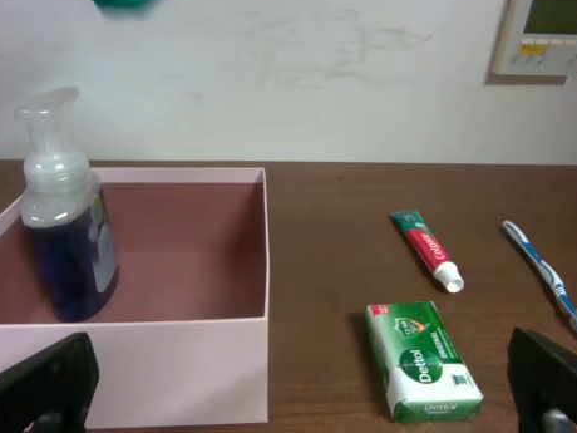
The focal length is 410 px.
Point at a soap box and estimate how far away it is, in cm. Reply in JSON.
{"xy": [429, 384], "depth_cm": 25.5}
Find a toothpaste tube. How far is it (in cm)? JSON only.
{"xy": [408, 219], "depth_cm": 46.4}
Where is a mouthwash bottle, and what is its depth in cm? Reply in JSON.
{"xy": [64, 213], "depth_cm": 28.5}
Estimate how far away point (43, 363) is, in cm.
7.8
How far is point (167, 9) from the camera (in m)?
0.518
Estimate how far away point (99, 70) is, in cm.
55.1
